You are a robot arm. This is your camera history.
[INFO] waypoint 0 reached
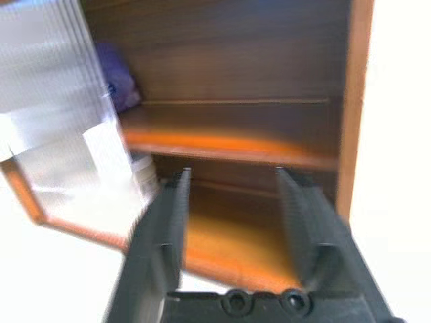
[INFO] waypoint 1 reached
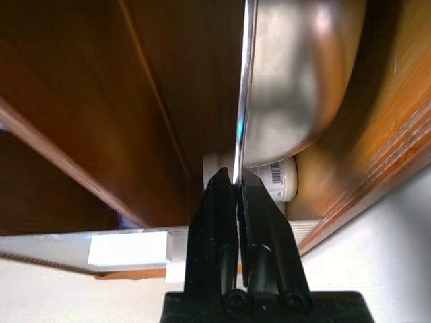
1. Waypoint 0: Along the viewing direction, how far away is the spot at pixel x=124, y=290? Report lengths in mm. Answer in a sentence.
I'd estimate 66 millimetres.
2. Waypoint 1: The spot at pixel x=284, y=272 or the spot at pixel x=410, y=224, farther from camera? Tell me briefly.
Farther: the spot at pixel x=410, y=224
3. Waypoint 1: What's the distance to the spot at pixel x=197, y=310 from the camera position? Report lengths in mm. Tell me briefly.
Roughly 58 millimetres from the viewpoint.
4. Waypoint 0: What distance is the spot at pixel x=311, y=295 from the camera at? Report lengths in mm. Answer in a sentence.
I'd estimate 65 millimetres.
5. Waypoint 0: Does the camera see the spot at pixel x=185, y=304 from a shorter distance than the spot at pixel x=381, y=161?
Yes.
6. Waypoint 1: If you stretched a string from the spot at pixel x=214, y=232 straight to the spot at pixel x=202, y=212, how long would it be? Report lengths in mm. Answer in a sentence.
My estimate is 8 millimetres.
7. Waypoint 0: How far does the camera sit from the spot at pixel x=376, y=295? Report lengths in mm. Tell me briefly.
Somewhere near 64 millimetres.
